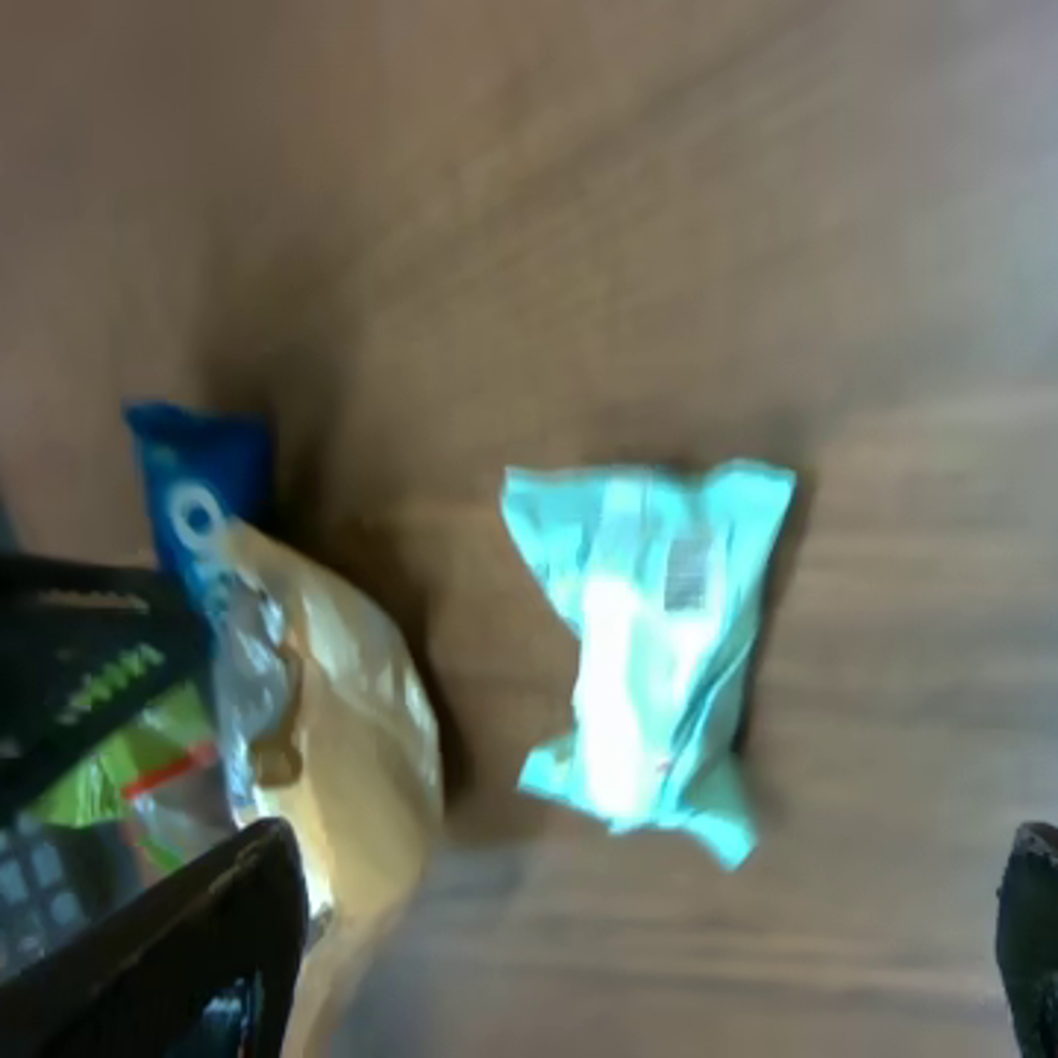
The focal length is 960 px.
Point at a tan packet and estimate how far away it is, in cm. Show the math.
Pixel: (345, 759)
Edge pixels: (245, 789), (439, 787)
Apparent size = sqrt((439 - 245)**2 + (789 - 787)**2) = 194 px
True size ~ 7.3 cm
Depth = focal length * true size / apparent size = 960 * 7.3 / 194 = 36.1 cm
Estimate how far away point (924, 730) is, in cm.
26.8
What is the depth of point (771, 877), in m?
0.318
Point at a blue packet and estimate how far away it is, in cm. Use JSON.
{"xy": [207, 454], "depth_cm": 39.5}
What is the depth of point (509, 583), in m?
0.352
